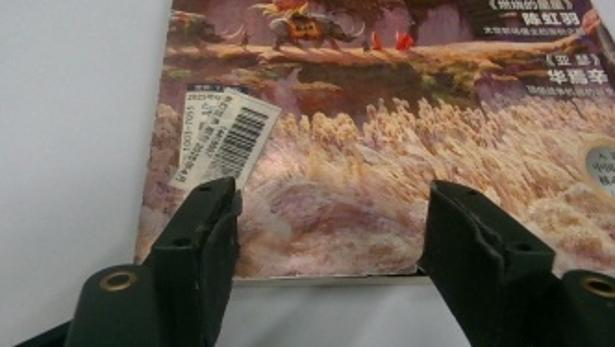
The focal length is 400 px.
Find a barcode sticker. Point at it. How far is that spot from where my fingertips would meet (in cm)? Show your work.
Where the fingertips would meet: pixel (327, 214), depth ~ 11.4 cm
Barcode sticker: pixel (225, 136), depth ~ 12.5 cm
Forward = object depth - fingertip depth = 12.5 - 11.4 = 1.1 cm
Right of the fingertips ~ -3.1 cm
Down from the fingertips ~ -2.3 cm
Straight-line distance = sqrt(forward**2 + right**2 + down**2) = sqrt(1.1**2 + (-3.1)**2 + (-2.3)**2) = 4.0 cm
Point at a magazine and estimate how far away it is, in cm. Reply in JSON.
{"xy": [417, 104], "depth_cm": 14.6}
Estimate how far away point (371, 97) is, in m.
0.144
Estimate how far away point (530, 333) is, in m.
0.070
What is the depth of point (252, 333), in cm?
10.6
